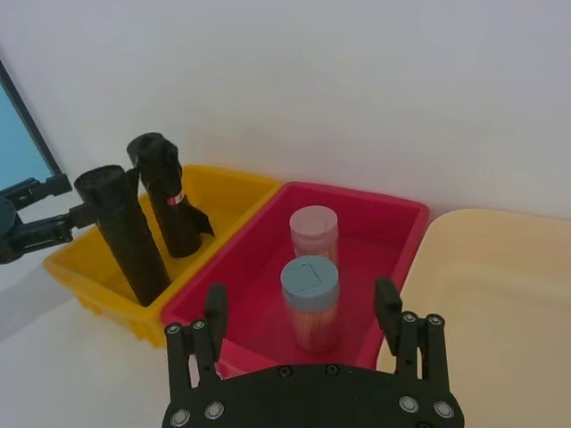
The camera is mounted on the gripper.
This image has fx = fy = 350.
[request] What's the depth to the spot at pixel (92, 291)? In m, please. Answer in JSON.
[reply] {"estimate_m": 0.340}
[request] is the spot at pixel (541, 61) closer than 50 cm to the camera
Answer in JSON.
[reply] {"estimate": true}
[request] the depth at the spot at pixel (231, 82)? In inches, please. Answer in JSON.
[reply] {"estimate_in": 17.2}
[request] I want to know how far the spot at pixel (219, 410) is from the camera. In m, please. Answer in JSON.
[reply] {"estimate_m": 0.099}
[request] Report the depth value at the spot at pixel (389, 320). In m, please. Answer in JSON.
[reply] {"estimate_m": 0.152}
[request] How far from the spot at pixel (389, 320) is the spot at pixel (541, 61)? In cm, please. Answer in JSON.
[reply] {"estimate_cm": 25.7}
